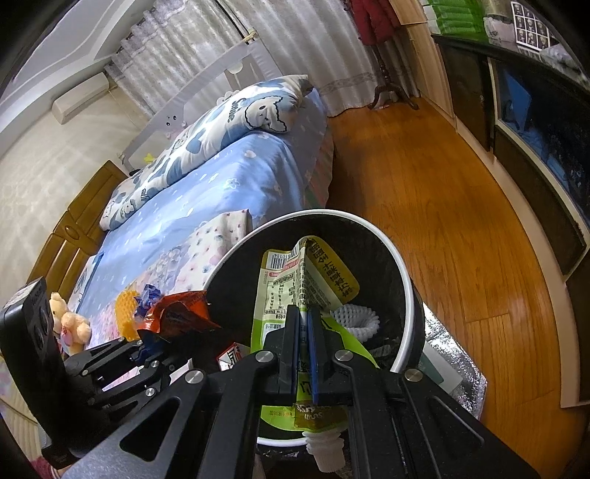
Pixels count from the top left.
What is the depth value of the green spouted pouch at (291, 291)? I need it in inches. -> 5in.
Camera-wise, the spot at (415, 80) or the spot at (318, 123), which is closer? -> The spot at (318, 123).
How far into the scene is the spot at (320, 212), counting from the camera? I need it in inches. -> 8in.
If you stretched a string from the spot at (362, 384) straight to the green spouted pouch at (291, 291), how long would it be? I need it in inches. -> 3in.
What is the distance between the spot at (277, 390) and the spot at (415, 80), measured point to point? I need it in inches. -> 86in.
